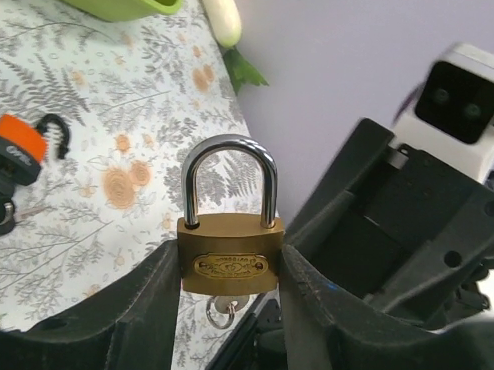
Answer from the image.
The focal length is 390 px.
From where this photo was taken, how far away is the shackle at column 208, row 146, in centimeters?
About 12.2 centimeters.

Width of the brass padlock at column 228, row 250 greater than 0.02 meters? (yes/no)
Yes.

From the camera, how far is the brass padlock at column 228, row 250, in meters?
About 0.132 meters.

